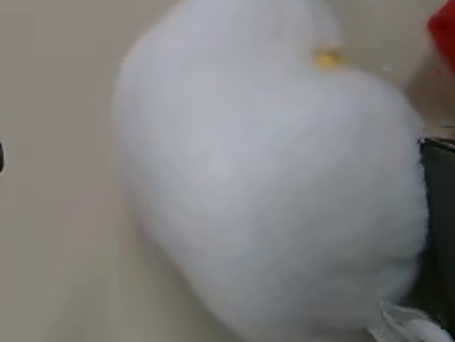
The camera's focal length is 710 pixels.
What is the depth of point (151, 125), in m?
0.116
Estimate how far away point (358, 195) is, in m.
0.103
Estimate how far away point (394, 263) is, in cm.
10.3
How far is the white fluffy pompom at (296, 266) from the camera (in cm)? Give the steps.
Real size ≈ 3.9 cm
Endpoints: (227, 325), (420, 161)
Size in the image = sqrt((420 - 227)^2 + (325 - 161)^2) = 253 px
Depth = focal length * real size / size in the image = 710 * 3.9 / 253 = 10.9 cm
